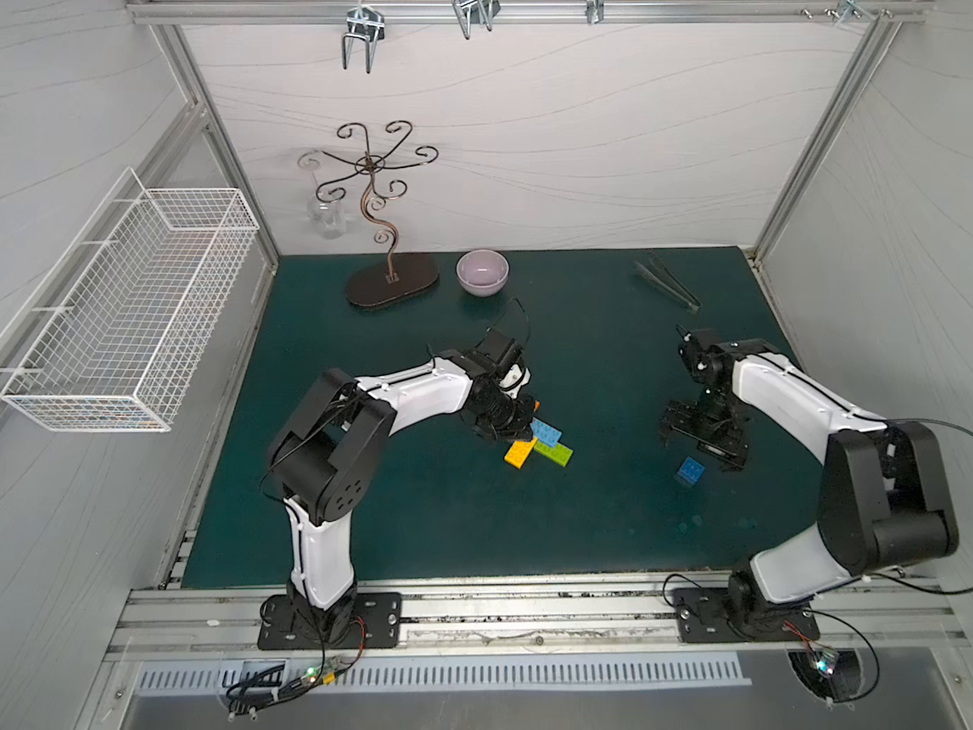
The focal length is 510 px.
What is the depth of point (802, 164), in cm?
106.3
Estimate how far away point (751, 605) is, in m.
0.67
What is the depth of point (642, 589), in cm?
79.4
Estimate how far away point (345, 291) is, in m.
1.15
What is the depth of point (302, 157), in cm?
94.1
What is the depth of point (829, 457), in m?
0.48
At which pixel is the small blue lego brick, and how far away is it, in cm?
(691, 470), 88.6 cm
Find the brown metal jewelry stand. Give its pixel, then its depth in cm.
(374, 288), 114.3 cm
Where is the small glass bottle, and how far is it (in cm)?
(328, 217), 99.6 cm
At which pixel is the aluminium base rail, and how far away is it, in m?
(630, 616), 0.772 m
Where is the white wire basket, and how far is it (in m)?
(170, 265), 0.777 m
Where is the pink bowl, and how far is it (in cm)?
(481, 273), 115.9 cm
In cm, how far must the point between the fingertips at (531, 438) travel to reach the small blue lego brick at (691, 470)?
28.0
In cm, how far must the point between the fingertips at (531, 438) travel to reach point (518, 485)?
8.2
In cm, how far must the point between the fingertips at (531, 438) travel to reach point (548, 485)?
8.4
